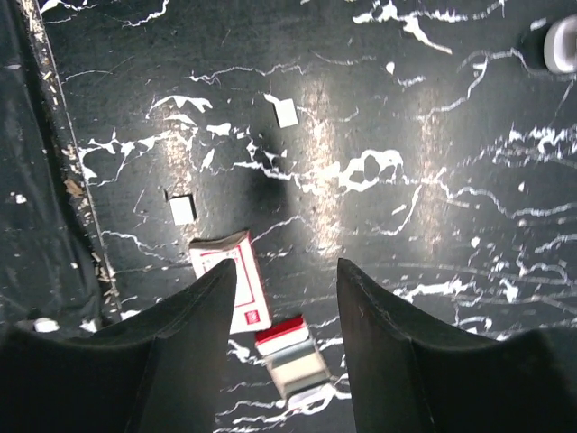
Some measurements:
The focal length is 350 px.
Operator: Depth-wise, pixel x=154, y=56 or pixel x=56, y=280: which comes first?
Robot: Pixel x=154, y=56.
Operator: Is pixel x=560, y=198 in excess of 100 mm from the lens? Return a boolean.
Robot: True
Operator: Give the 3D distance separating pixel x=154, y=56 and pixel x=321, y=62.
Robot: 98 mm.
